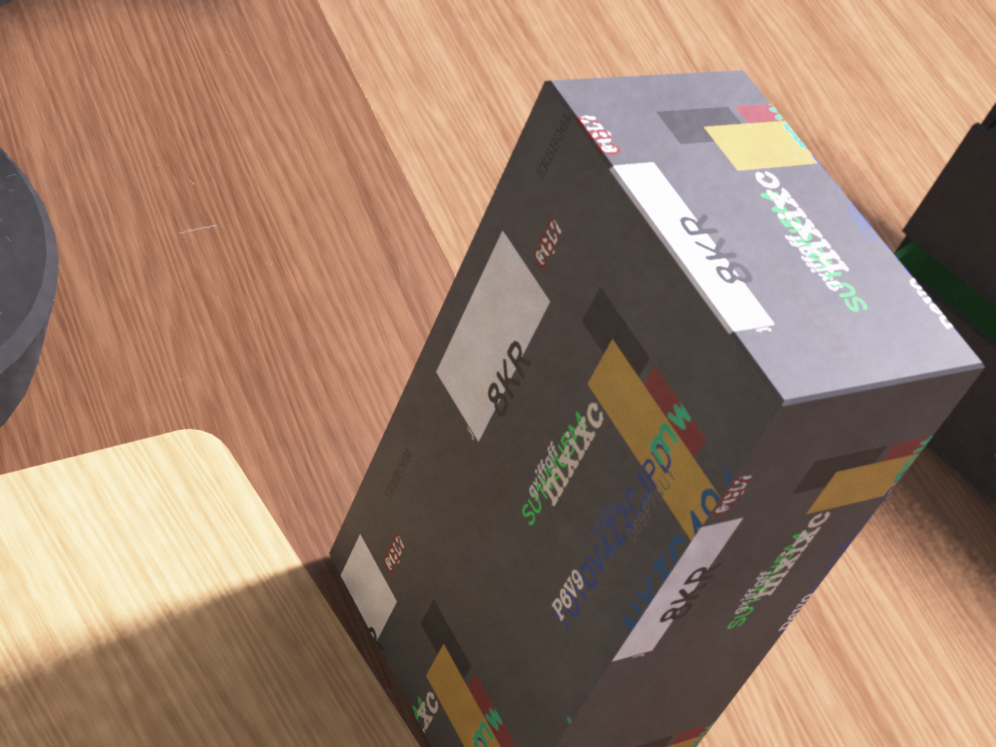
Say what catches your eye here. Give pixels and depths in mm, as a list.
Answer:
- box [639, 422]: 383 mm

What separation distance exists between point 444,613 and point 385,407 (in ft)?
0.357

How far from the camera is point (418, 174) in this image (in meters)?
2.058

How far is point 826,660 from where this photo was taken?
69.17 inches

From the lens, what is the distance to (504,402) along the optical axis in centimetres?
42.4

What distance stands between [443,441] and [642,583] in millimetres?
78

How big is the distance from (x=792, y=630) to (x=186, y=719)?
1373 millimetres

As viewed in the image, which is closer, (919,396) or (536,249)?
(919,396)

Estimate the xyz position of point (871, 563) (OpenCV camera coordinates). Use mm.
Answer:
(381, 194, 1874)

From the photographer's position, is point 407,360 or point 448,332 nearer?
point 448,332

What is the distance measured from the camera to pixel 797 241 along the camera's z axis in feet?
1.262

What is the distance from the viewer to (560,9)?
2.403m

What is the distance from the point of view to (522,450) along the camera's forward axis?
420 millimetres

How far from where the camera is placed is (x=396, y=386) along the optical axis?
1.841 feet

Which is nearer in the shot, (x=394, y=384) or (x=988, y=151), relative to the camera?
(x=394, y=384)

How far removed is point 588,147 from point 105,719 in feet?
0.605

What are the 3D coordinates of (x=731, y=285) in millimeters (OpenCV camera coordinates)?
(47, -18, 366)

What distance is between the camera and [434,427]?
0.451 metres
